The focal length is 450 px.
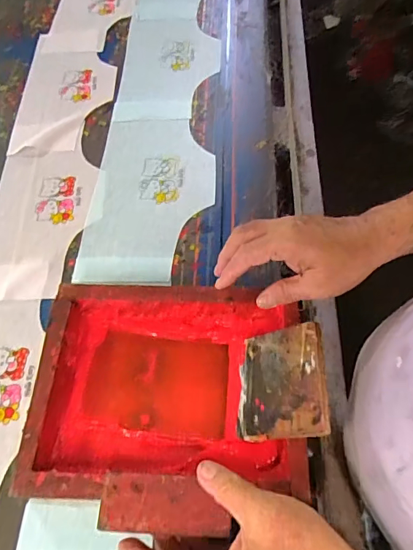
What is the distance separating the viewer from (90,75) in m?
0.74

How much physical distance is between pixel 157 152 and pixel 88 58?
0.833ft

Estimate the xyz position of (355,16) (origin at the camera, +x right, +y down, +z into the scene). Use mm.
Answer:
(794, -1383, 2261)

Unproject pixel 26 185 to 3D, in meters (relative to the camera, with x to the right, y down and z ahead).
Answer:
(-0.256, -0.129, 0.644)

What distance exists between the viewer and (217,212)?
611mm

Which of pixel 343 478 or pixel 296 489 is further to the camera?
pixel 343 478

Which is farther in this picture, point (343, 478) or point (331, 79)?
point (331, 79)

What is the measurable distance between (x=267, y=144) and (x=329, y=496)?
474 mm

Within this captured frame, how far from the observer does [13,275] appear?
0.57 meters

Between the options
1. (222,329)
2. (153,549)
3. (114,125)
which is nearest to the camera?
(153,549)

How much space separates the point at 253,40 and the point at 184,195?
40.4 centimetres

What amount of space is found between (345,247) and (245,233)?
102mm

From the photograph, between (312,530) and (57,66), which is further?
(57,66)

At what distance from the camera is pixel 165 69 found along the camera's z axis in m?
0.75

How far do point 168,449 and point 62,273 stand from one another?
252 mm

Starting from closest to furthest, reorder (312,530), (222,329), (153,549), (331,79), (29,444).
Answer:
(312,530) → (153,549) → (29,444) → (222,329) → (331,79)

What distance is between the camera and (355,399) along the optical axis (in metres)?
0.45

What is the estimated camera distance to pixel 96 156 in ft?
2.18

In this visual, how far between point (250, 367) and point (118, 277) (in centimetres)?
20.0

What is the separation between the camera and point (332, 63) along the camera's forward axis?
217.1 cm

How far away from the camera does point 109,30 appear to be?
0.81m

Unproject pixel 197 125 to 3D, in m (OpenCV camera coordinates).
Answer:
(-0.013, -0.234, 0.686)

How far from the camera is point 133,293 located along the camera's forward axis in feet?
1.66
